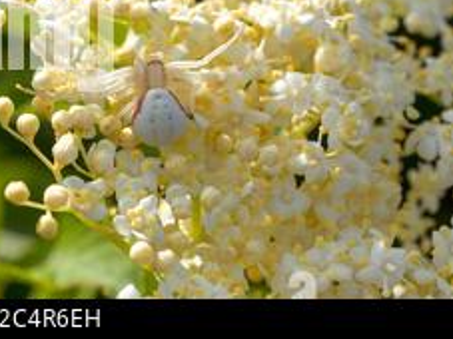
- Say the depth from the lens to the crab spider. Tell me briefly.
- 22.9cm from the camera.
